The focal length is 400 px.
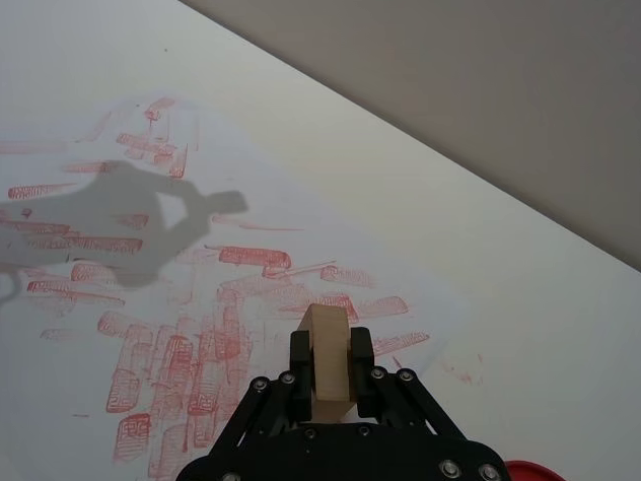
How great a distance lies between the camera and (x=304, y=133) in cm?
34.6

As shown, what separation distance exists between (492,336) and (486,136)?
7.27 inches

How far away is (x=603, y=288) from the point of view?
0.29 metres

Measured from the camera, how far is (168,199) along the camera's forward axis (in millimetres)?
263

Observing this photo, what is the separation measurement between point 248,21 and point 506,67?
29.0 cm

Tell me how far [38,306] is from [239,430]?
141 mm

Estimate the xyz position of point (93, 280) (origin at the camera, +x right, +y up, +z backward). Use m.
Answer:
(-0.122, -0.022, -0.213)

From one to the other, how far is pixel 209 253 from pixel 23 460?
0.13 metres

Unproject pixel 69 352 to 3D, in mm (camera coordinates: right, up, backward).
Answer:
(-119, -53, -187)

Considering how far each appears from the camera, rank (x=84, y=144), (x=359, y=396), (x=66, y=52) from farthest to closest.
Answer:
(x=66, y=52)
(x=84, y=144)
(x=359, y=396)

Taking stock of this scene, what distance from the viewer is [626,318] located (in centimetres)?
27.3

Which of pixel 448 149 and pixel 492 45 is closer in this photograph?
pixel 492 45

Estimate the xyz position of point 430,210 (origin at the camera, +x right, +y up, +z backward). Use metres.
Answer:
(0.085, 0.023, -0.310)

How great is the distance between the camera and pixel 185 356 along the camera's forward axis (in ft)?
0.64

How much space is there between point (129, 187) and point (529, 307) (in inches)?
10.94

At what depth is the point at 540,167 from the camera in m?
0.33

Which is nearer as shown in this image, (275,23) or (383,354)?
(383,354)

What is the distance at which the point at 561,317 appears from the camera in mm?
265

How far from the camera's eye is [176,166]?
286 mm

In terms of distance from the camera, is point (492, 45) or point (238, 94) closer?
point (492, 45)

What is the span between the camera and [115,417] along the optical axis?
173 millimetres

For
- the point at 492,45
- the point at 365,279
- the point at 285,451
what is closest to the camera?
the point at 285,451

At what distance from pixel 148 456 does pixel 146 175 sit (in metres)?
0.18
